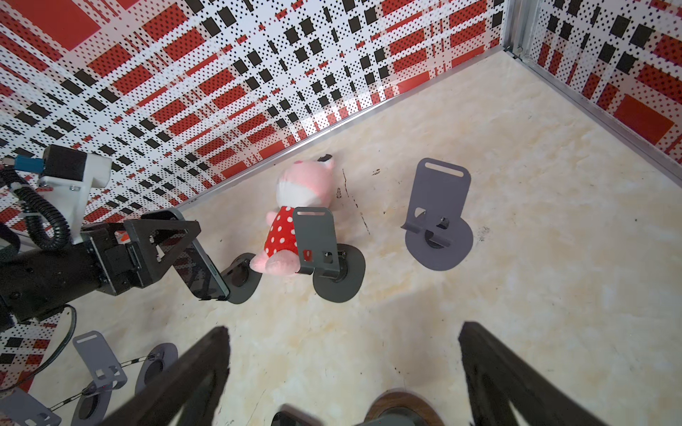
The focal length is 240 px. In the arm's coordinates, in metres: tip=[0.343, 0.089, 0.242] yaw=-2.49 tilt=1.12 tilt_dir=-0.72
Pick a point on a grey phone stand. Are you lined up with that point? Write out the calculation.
Grey phone stand: pixel (439, 235)
Going straight down, the gripper lands at: (420, 371)
Gap right in the picture ≈ 0.051 m
Gap up in the picture ≈ 0.117 m
Picture right, in the arm's axes = (cos(yaw), sin(yaw)) = (cos(-2.49), sin(-2.49)) = (-0.795, -0.606)
Picture up, in the arm's axes = (-sin(yaw), cos(yaw)) = (0.606, -0.795)
Move = gap right × picture right + gap up × picture up = 0.051 × (-0.795, -0.606) + 0.117 × (0.606, -0.795) = (0.030, -0.124) m
Goal = tip + move = (0.343, 0.089) + (0.030, -0.124) = (0.373, -0.035) m
Distance to move = √(0.030² + (-0.124)²) = 0.128 m
Lined up (within 0.02 m)? 0.128 ≥ 0.02, so no
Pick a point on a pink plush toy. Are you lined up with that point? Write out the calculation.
Pink plush toy: pixel (304, 184)
Going straight down, the gripper lands at: (420, 371)
Gap right in the picture ≈ -0.115 m
Gap up in the picture ≈ 0.220 m
Picture right, in the arm's axes = (cos(yaw), sin(yaw)) = (cos(-2.49), sin(-2.49)) = (-0.795, -0.606)
Picture up, in the arm's axes = (-sin(yaw), cos(yaw)) = (0.606, -0.795)
Move = gap right × picture right + gap up × picture up = -0.115 × (-0.795, -0.606) + 0.220 × (0.606, -0.795) = (0.225, -0.105) m
Goal = tip + move = (0.343, 0.089) + (0.225, -0.105) = (0.568, -0.016) m
Distance to move = √(0.225² + (-0.105)²) = 0.248 m
Lined up (within 0.02 m)? 0.248 ≥ 0.02, so no
